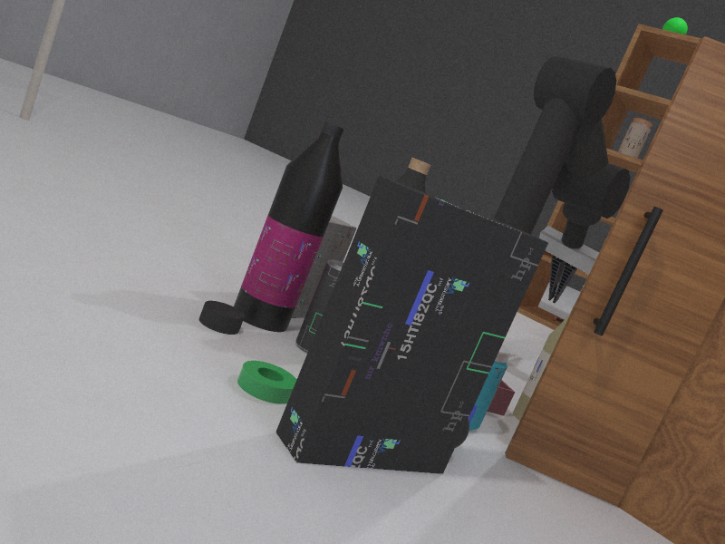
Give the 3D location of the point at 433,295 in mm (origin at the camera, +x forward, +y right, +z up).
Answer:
(645, 69, -22)

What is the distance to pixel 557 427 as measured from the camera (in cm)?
84.7

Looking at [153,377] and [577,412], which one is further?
[577,412]

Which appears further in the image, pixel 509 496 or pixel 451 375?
pixel 509 496

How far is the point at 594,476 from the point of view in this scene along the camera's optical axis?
0.848 m

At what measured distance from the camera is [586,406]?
838 mm

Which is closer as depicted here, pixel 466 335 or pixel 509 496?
pixel 466 335

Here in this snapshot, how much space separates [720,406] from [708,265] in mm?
169

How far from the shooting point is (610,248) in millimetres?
810

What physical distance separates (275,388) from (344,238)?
0.425 m

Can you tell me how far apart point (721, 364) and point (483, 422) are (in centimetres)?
32.2

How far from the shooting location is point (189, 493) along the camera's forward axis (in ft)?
1.718

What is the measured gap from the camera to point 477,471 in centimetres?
78.9

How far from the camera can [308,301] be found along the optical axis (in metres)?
1.110

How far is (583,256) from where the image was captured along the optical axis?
1366mm

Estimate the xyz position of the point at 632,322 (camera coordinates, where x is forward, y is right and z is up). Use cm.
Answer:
(81.8, 32.9, -6.1)

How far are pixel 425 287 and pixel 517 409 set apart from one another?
49.9 cm
